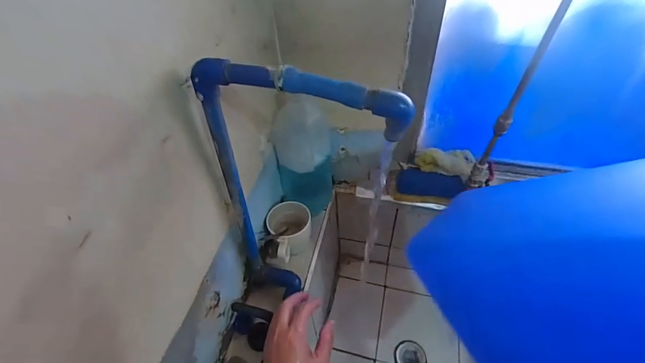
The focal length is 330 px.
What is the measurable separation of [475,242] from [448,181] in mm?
353

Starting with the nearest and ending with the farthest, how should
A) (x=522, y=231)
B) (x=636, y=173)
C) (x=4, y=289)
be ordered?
(x=4, y=289), (x=636, y=173), (x=522, y=231)

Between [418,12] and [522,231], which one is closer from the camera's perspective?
[522,231]

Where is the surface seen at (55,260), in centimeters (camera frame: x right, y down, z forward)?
(-19.4, 5.7, 23.9)

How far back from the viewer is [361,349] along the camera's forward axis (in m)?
0.837

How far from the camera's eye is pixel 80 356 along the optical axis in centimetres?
27.8

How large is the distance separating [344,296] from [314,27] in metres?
0.675

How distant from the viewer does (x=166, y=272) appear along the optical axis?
1.230 feet

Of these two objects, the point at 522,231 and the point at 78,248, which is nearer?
the point at 78,248

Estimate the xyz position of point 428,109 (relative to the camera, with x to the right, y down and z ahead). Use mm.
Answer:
(230, -156, 715)

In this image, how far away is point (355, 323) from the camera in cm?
87.1

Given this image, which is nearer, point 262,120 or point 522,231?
point 522,231

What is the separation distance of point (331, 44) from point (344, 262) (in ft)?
2.093

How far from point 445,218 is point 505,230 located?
2.97 inches

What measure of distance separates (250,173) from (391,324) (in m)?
0.602

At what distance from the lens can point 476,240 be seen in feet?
1.430

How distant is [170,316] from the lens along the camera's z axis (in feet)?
1.287

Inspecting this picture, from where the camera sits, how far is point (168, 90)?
1.134ft

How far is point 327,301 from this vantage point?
882 millimetres

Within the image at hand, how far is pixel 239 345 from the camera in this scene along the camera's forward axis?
1.901 feet

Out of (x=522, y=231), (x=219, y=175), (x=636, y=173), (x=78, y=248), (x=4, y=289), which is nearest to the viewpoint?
(x=4, y=289)

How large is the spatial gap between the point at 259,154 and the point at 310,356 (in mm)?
333

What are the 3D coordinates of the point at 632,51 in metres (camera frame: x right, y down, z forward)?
(0.536, -0.223, 0.566)
